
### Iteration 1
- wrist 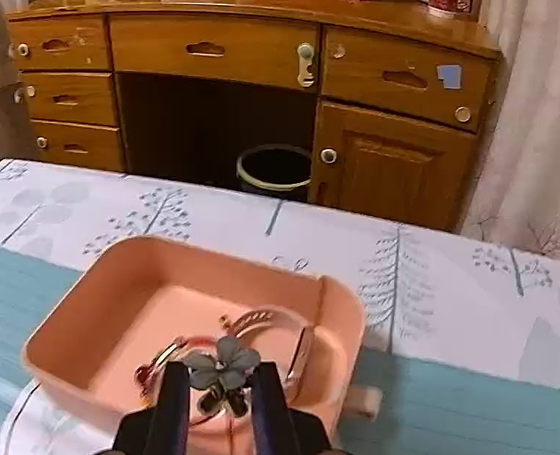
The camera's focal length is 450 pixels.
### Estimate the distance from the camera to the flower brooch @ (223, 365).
Approximately 12.8 cm


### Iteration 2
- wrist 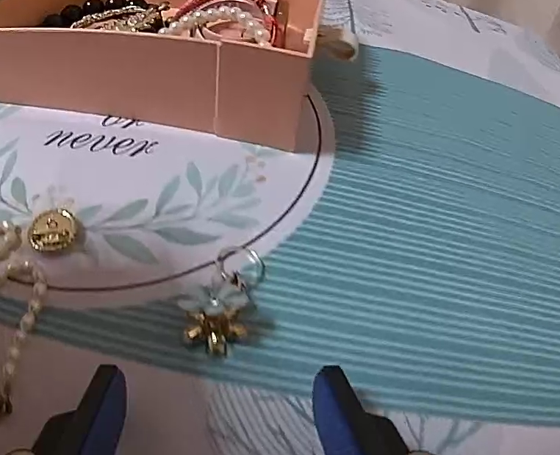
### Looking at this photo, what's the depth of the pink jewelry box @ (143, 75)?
Approximately 18.0 cm

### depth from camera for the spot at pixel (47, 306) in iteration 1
Approximately 30.1 cm

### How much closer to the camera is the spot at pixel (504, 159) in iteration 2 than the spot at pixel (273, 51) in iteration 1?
64.3 cm

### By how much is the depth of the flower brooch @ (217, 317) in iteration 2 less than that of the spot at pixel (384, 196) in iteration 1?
85.3 cm

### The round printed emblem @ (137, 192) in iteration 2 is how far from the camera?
Approximately 17.2 cm

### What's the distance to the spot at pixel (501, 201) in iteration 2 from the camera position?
Approximately 20.1 cm

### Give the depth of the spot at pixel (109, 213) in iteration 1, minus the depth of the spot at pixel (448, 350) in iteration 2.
24.3 cm

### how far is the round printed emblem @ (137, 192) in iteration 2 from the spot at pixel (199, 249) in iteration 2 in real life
Approximately 3.7 cm

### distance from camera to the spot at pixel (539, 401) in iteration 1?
Approximately 26.2 cm

